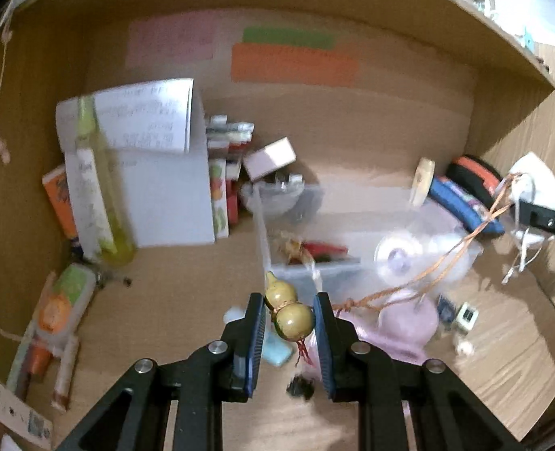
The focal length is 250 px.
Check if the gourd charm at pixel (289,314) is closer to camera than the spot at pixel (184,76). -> Yes.
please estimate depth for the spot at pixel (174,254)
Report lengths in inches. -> 12 in.
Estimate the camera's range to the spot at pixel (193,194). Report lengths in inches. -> 12 in.
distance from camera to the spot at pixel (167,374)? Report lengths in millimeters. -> 66 mm.
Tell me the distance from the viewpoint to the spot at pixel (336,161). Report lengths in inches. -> 17 in.
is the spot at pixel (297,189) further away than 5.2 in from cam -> Yes.
